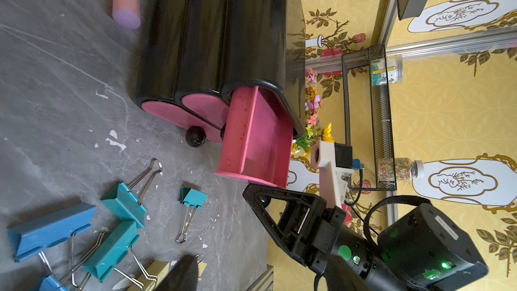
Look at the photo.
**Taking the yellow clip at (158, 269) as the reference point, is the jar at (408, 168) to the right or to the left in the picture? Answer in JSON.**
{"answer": "right"}

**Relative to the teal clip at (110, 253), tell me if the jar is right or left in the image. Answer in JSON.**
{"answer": "right"}

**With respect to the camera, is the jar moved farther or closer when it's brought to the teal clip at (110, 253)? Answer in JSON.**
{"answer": "closer"}

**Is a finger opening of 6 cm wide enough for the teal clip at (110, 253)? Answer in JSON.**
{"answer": true}

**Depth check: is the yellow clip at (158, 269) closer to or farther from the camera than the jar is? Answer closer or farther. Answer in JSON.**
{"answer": "closer"}

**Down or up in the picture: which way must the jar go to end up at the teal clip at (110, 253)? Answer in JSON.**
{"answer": "down"}

